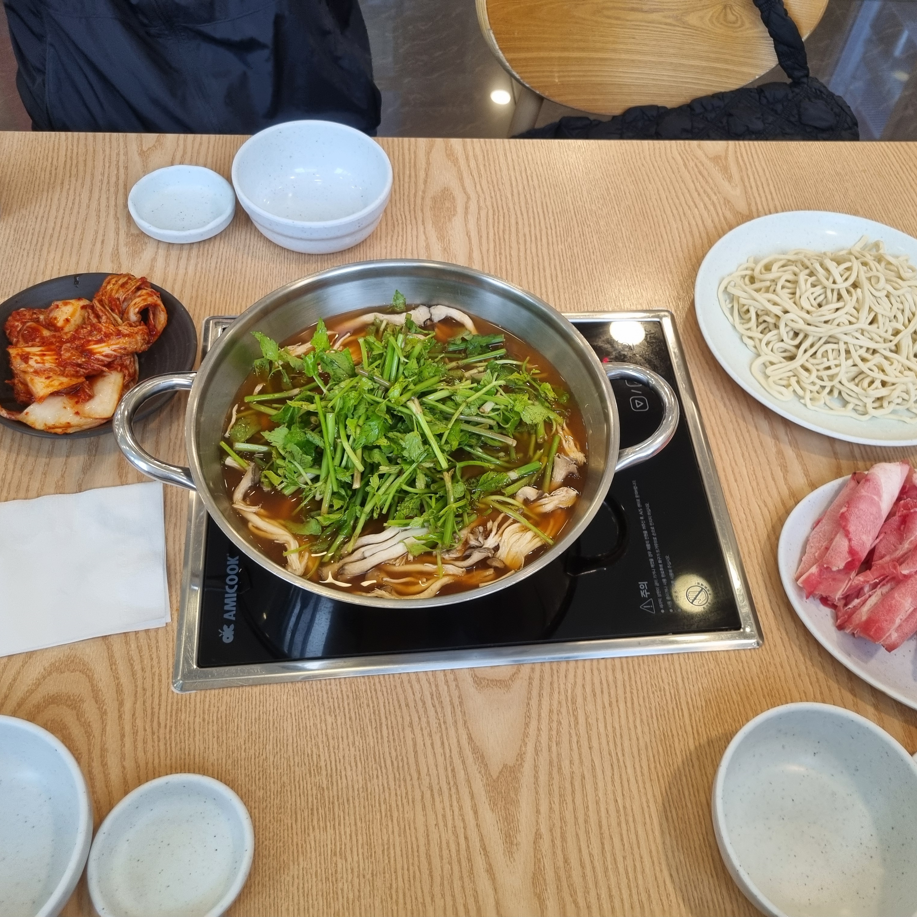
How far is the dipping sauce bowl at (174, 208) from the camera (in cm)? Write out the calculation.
Edge pixels: (127, 204), (235, 204)
True span ≈ 9.8 cm
Apparent span = 235 − 127 = 108 px
Focal length ≈ 920 px
Depth = focal length × true span ÷ apparent span = 920 × 9.8 ÷ 108 = 83.5 cm
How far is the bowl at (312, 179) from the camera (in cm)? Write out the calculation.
Edge pixels: (231, 182), (392, 182)
True span ≈ 14.6 cm
Apparent span = 392 − 231 = 161 px
Depth = focal length × true span ÷ apparent span = 920 × 14.6 ÷ 161 = 83.4 cm
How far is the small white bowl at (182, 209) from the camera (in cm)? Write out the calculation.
Edge pixels: (127, 202), (235, 202)
True span ≈ 9.8 cm
Apparent span = 235 − 127 = 108 px
Depth = focal length × true span ÷ apparent span = 920 × 9.8 ÷ 108 = 83.5 cm
